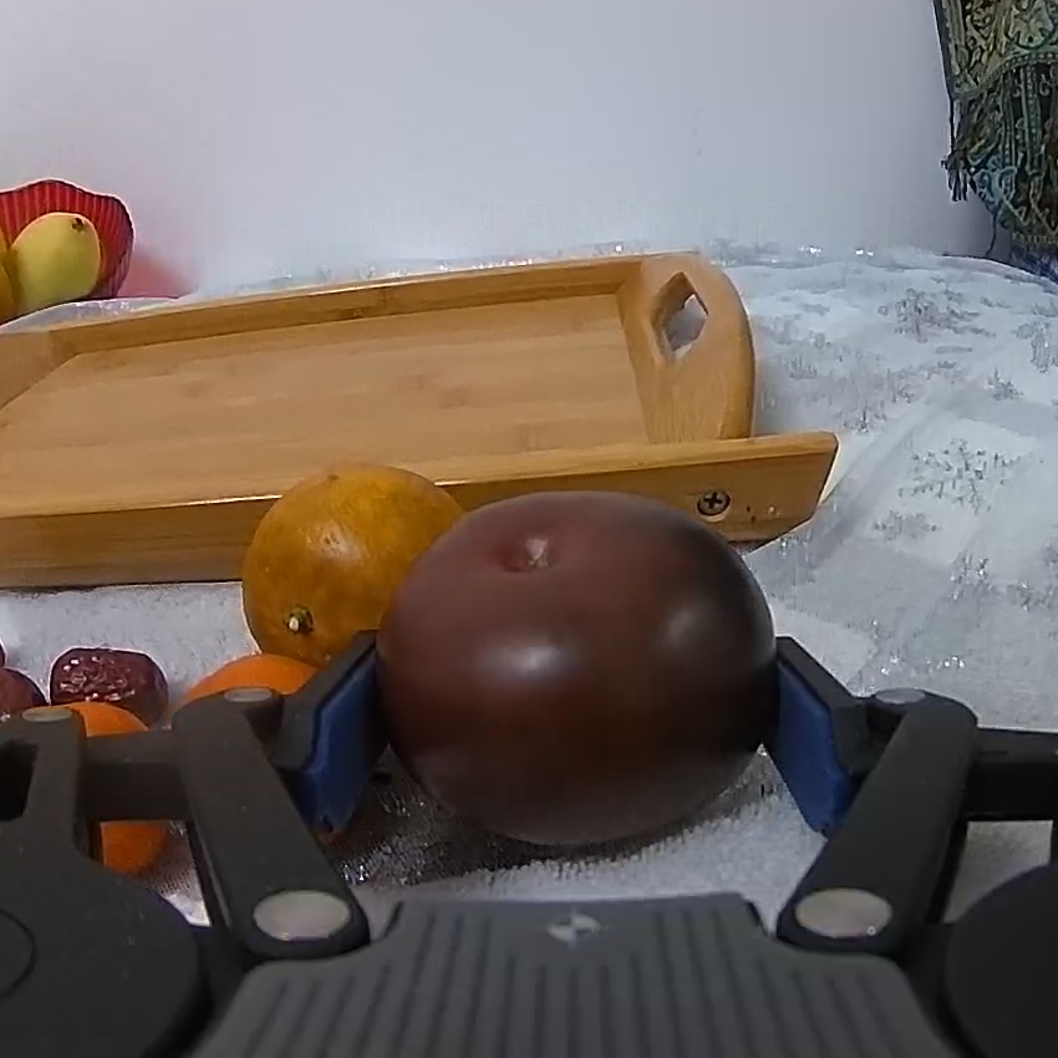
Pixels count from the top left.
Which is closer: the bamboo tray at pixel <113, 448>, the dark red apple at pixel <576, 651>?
The dark red apple sits closer.
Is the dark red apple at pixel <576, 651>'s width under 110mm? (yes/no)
Yes.
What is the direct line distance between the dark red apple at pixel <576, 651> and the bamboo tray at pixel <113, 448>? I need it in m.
Close to 0.27m.
